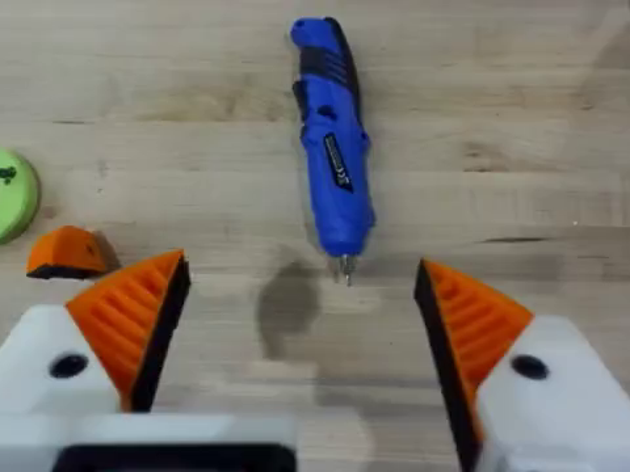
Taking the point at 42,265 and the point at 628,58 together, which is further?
the point at 628,58

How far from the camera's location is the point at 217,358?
15.92 inches

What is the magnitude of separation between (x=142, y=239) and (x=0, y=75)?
0.708 feet

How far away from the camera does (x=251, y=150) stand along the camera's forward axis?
1.403 feet

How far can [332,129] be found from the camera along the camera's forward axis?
1.266 ft

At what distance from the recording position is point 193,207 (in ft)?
1.383

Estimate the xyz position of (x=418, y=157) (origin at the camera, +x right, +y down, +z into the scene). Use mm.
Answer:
(90, -69, 425)

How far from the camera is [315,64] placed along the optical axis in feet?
1.313

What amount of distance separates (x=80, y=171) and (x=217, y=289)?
168 millimetres

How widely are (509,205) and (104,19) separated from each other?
0.411 meters

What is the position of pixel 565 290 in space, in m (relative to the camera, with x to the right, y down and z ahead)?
(0.206, 0.045, 0.409)

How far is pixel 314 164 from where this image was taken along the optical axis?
0.387 m

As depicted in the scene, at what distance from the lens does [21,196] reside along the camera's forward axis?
1.324 feet

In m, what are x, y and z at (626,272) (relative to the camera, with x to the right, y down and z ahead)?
(0.256, 0.030, 0.410)

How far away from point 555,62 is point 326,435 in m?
0.380

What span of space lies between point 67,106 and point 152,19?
4.56 inches

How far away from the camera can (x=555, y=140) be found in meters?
0.426

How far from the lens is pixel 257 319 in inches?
16.08

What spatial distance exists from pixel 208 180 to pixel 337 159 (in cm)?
12.2

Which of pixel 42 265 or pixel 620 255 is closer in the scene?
pixel 42 265

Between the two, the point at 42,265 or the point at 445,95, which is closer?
the point at 42,265
